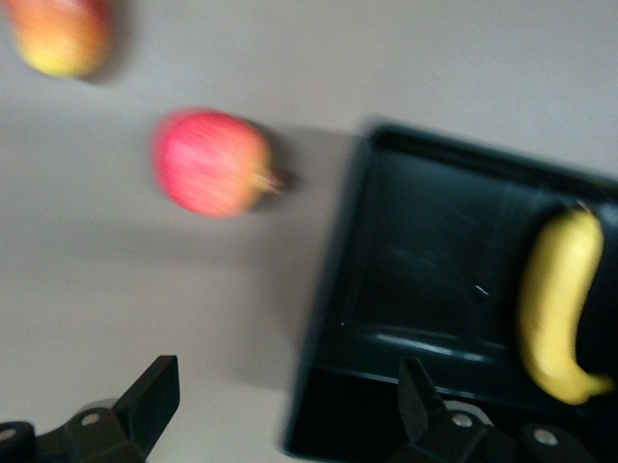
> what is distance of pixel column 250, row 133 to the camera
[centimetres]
25.6 centimetres
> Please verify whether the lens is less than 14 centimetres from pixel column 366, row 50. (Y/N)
N
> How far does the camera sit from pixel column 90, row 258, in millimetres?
333 millimetres
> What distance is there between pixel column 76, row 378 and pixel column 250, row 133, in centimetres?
30.9 centimetres
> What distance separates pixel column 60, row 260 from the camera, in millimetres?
334 millimetres
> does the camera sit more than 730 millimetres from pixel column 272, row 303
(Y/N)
N
